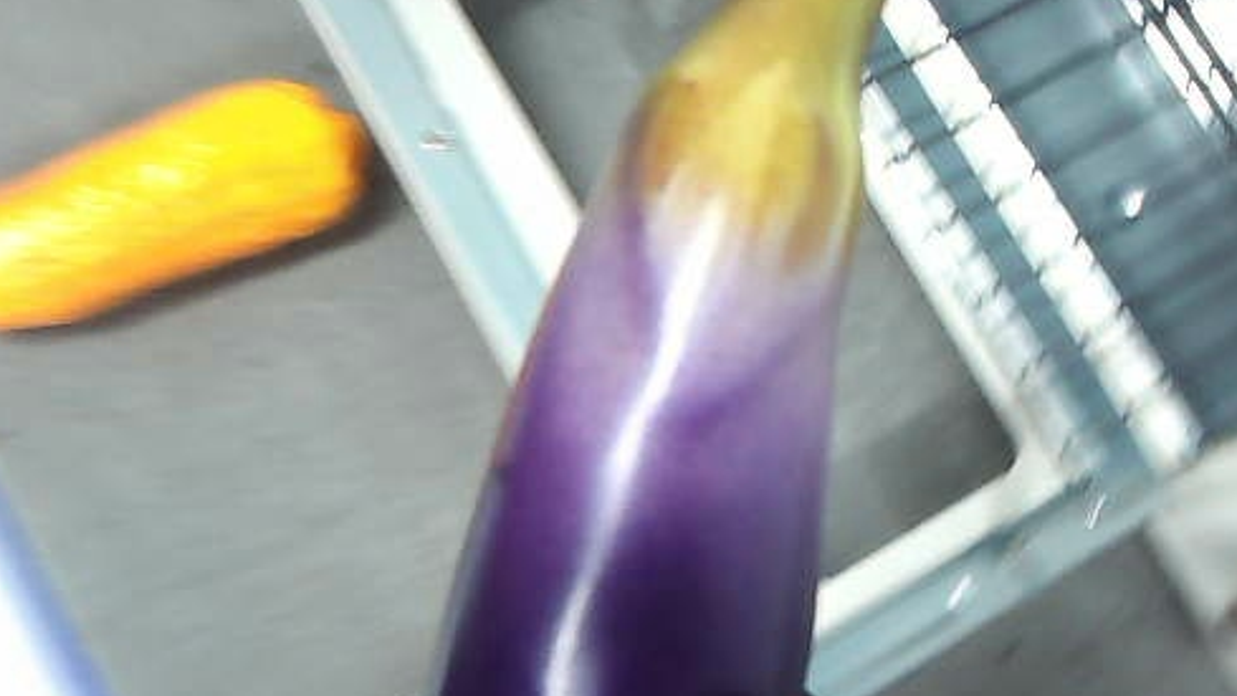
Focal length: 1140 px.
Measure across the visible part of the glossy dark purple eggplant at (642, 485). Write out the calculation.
Real size ~ 2.9 cm
Edges: (489, 470), (821, 504)
Apparent size = sqrt((821 - 489)**2 + (504 - 470)**2) = 334 px
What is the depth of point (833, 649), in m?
0.372
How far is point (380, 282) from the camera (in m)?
0.373
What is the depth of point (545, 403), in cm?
9.6
